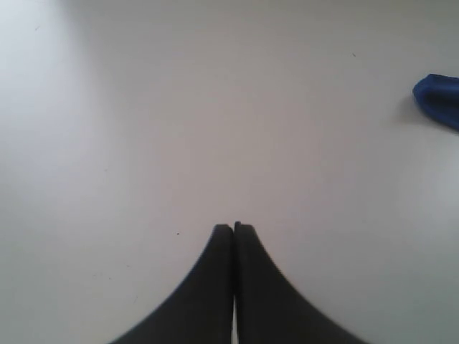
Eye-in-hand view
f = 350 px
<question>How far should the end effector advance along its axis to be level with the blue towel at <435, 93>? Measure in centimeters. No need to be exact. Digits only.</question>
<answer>22</answer>
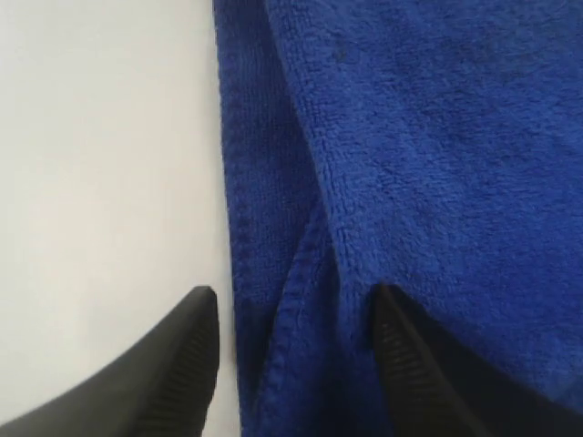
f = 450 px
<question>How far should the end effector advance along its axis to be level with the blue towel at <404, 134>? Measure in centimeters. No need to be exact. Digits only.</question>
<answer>2</answer>
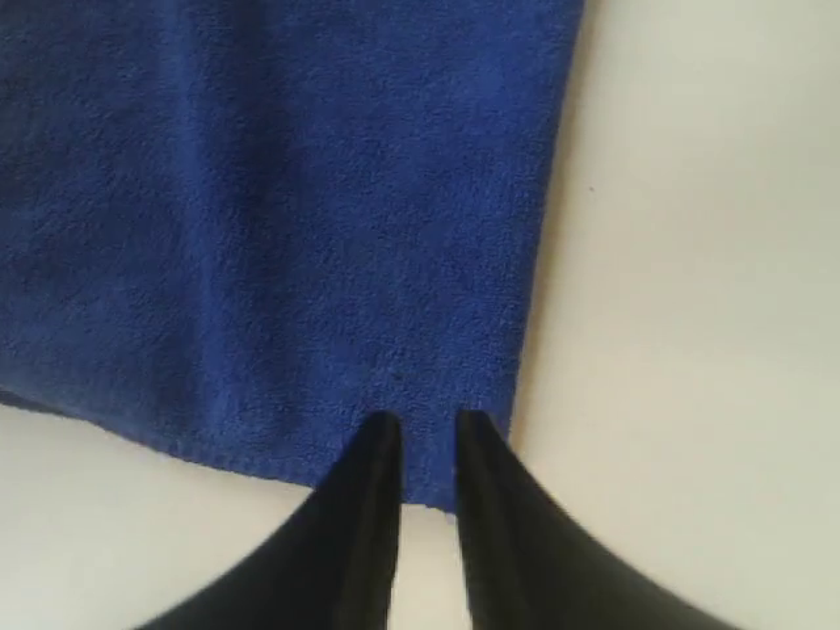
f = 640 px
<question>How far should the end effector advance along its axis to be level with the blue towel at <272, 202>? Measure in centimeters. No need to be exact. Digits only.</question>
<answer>9</answer>
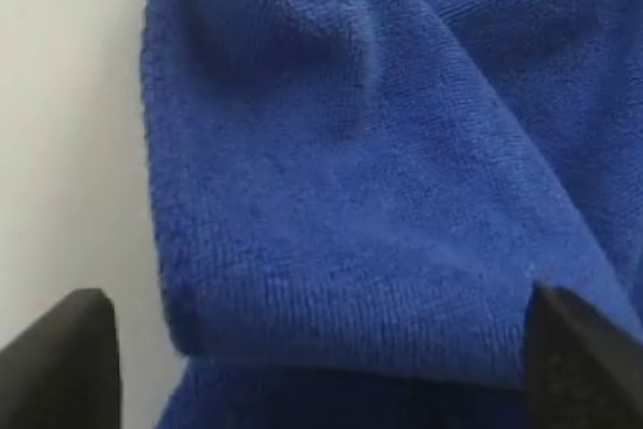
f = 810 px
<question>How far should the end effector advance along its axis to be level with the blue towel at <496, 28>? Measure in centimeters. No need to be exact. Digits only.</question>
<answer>10</answer>
